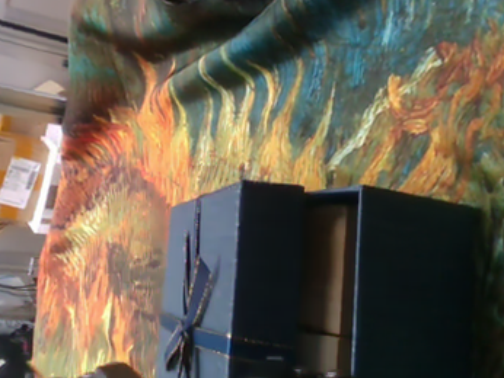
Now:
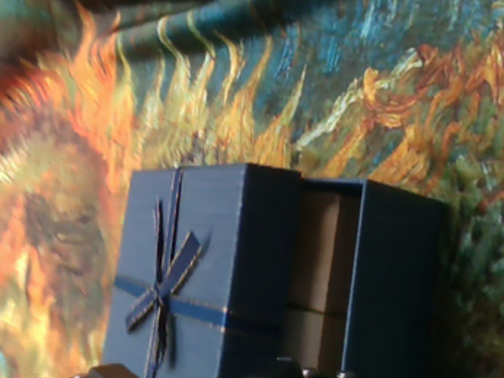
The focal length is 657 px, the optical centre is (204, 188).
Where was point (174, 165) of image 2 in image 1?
hidden
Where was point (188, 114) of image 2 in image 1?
[235, 147]
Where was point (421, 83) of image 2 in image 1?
[441, 82]
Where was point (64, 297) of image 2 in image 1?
[142, 343]
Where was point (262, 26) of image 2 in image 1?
[291, 50]
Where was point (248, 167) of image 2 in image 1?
[243, 185]
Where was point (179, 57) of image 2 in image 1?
[224, 92]
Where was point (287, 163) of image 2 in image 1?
[323, 184]
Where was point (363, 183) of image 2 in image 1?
[359, 190]
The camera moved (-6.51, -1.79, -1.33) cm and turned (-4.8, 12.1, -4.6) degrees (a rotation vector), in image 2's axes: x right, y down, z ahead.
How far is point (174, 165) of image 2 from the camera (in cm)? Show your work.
In image 1: hidden, so can't triangulate
Depth ≈ 50.7 cm
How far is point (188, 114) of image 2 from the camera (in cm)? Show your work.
In image 1: (235, 147)
Lens distortion: small
With the camera's turn undone = (235, 147) rotated by (4.8, -12.1, 4.6) degrees = (101, 87)
Disparity in x = 101 − 188 = -87 px
Pixels from centre = 101 − 204 = -103 px
Depth = (focal length × move right − pixels from centre × move ahead) ÷ disparity = (657 × (-6.51) − (-103) × (-1.33)) ÷ (-87) = (-4277.07 − 136.99) ÷ (-87) = -4414.06 ÷ (-87) = 50.7 cm
